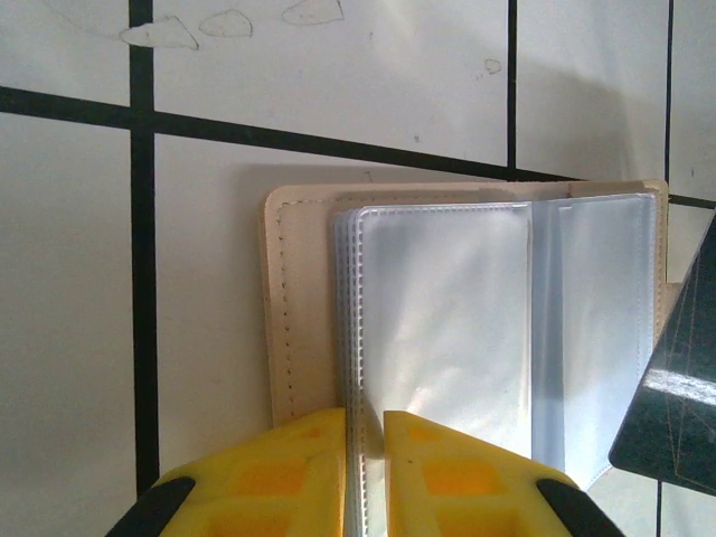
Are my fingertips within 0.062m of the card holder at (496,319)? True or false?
true
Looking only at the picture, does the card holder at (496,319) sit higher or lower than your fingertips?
higher
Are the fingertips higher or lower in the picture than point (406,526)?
higher
